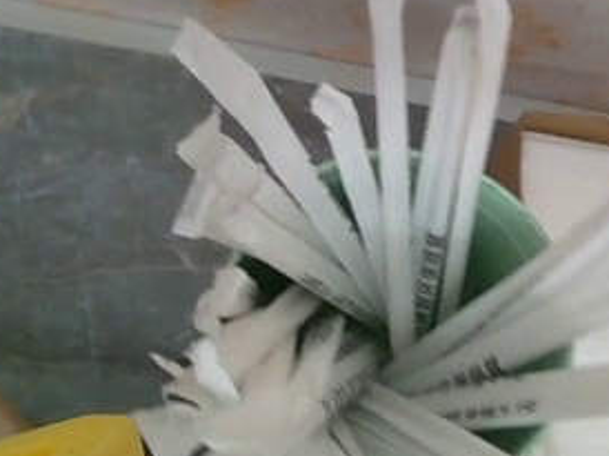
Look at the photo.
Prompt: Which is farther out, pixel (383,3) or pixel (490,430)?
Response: pixel (490,430)

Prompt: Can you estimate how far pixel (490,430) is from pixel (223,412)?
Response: roughly 0.114 m

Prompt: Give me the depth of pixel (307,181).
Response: roughly 0.247 m

